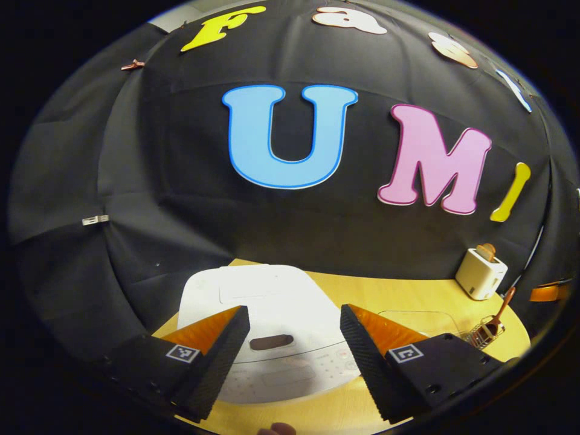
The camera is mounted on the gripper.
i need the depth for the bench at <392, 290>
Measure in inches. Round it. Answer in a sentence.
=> Seen from the camera, the bench at <392, 290> lies at a depth of 22 inches.
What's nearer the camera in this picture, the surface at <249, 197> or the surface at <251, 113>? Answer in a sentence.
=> Measured from the camera, the closer of the surface at <249, 197> and the surface at <251, 113> is the surface at <251, 113>.
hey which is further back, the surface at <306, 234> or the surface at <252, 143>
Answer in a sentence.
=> From the camera's viewpoint, the farther of the surface at <306, 234> and the surface at <252, 143> is the surface at <306, 234>.
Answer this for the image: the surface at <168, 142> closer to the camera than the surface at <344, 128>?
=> no
